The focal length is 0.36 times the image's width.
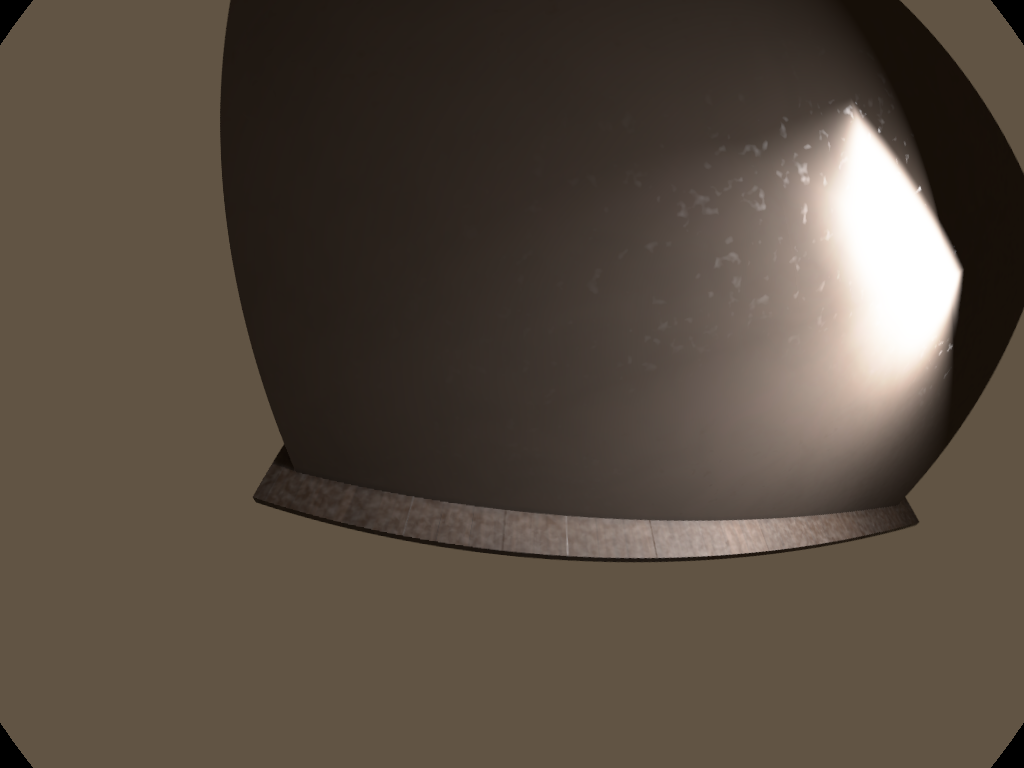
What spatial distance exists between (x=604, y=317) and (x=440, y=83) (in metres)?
0.877

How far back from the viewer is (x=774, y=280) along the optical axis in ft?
3.353

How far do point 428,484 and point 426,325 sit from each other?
34.38 inches

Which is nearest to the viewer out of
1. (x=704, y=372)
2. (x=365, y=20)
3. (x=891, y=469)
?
(x=365, y=20)

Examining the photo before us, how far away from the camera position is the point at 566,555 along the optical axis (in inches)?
64.90

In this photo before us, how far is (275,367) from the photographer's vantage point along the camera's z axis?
4.472ft

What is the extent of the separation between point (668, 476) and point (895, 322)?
4.528 ft

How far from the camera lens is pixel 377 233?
103.0 centimetres

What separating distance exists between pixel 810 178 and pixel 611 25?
77.7 centimetres

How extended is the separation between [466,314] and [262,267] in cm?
79.4

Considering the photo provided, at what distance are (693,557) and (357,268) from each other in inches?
81.08

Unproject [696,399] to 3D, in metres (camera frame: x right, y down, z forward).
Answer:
(0.732, 0.062, 1.344)

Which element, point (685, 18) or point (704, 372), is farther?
point (704, 372)

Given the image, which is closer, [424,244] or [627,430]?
[424,244]

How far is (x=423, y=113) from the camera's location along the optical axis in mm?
811

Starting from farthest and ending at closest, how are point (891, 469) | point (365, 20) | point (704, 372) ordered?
1. point (891, 469)
2. point (704, 372)
3. point (365, 20)

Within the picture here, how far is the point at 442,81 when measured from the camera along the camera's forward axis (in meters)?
0.755

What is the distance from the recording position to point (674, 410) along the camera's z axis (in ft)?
4.537

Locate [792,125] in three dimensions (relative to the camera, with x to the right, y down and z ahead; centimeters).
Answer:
(86.1, -79.4, 70.2)

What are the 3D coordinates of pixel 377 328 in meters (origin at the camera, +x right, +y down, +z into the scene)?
(-0.473, -0.195, 1.235)

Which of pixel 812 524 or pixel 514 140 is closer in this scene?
pixel 514 140

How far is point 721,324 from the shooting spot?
3.754ft

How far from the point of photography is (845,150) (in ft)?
2.277
